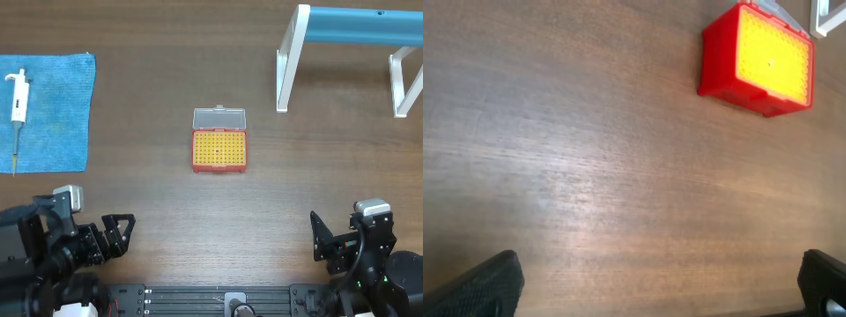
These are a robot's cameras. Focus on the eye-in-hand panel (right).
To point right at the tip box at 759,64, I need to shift 4 inches right and 1 inch up.
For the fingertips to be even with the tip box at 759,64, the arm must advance 10 inches.
